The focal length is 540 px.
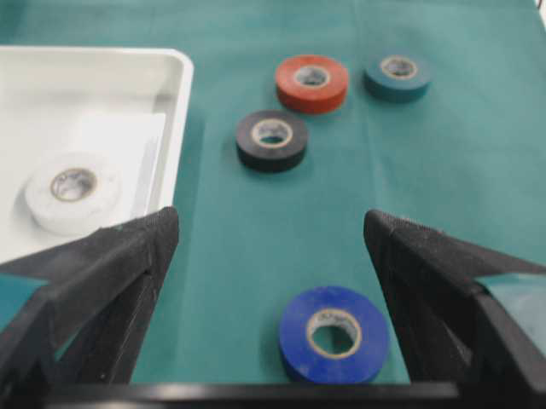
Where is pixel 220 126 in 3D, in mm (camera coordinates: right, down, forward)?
(-44, -71, 527)

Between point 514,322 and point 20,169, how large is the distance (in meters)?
0.473

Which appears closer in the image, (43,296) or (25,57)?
(43,296)

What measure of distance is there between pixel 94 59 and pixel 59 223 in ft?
0.626

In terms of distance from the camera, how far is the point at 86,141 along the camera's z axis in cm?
50.7

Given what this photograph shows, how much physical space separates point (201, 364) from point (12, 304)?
0.297m

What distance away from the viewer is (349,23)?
64.8 centimetres

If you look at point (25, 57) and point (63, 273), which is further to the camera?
point (25, 57)

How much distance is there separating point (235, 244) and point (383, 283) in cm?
29.5

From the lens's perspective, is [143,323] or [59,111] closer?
[143,323]

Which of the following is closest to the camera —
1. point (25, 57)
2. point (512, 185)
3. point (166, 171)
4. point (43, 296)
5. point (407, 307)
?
point (43, 296)

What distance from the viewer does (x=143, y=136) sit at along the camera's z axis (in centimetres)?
51.4

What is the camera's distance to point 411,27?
25.44 inches

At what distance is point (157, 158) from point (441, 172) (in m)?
0.259

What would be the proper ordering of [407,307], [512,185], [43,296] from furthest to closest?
[512,185] > [407,307] > [43,296]

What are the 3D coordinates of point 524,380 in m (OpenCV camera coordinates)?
(0.041, 0.029, 0.086)

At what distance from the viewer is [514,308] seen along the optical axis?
90mm

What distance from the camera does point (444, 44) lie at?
0.625 meters

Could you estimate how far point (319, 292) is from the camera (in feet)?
1.287

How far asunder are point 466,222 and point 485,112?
0.152 meters

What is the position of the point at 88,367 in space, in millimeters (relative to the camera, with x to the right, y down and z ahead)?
(-40, 38, 124)

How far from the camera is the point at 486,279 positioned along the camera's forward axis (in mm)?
100

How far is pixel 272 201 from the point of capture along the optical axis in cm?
46.8
